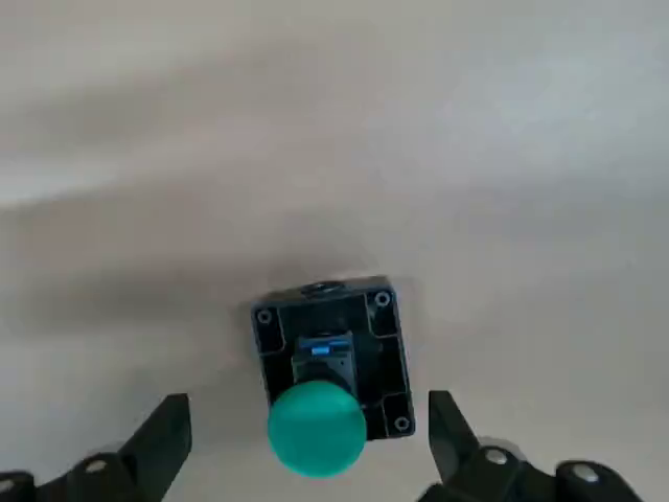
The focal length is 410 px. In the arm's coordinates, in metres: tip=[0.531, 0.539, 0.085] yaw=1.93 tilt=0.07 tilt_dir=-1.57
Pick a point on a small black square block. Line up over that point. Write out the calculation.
Small black square block: pixel (333, 351)
Going straight down, the gripper lands at: (317, 381)
Offset right in the picture ≈ 0.005 m
Offset up in the picture ≈ 0.005 m
Picture right, in the arm's axes = (cos(yaw), sin(yaw)) = (cos(1.93), sin(1.93)) = (-0.352, 0.936)
Picture up, in the arm's axes = (-sin(yaw), cos(yaw)) = (-0.936, -0.352)
Move = offset right * picture right + offset up * picture up = 0.005 * (-0.352, 0.936) + 0.005 * (-0.936, -0.352) = (-0.006, 0.003) m
Target = tip + move = (0.531, 0.539) + (-0.006, 0.003) = (0.525, 0.542) m
Length of the move = sqrt((-0.006)^2 + 0.003^2) = 0.007 m
Lined up already (within 0.02 m)? 0.007 < 0.02, so yes
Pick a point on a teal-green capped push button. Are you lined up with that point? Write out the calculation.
Teal-green capped push button: pixel (317, 427)
Going straight down, the gripper lands at: (317, 381)
Offset right in the picture ≈ 0.000 m
Offset up in the picture ≈ -0.016 m
Picture right, in the arm's axes = (cos(yaw), sin(yaw)) = (cos(1.93), sin(1.93)) = (-0.352, 0.936)
Picture up, in the arm's axes = (-sin(yaw), cos(yaw)) = (-0.936, -0.352)
Move = offset right * picture right + offset up * picture up = 0.000 * (-0.352, 0.936) + (-0.016) * (-0.936, -0.352) = (0.015, 0.006) m
Target = tip + move = (0.531, 0.539) + (0.015, 0.006) = (0.546, 0.545) m
Length of the move = sqrt(0.015^2 + 0.006^2) = 0.016 m
Lined up (within 0.02 m)? 0.016 < 0.02, so yes
